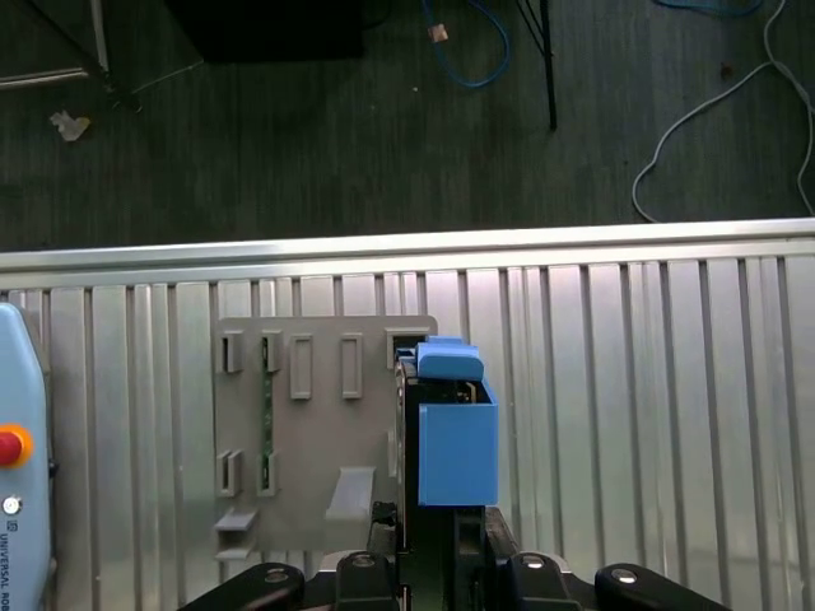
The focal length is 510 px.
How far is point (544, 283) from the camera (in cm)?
48.9
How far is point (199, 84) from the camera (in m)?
1.304
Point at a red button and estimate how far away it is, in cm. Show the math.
Position in the image: (9, 439)
Endpoints: (11, 432), (11, 465)
Apparent size = 465 − 432 = 33 px
Actual size ≈ 2.7 cm
Distance from the camera = focal length × actual size / apparent size = 510 × 2.7 / 33 = 41.7 cm
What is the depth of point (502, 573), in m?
0.111
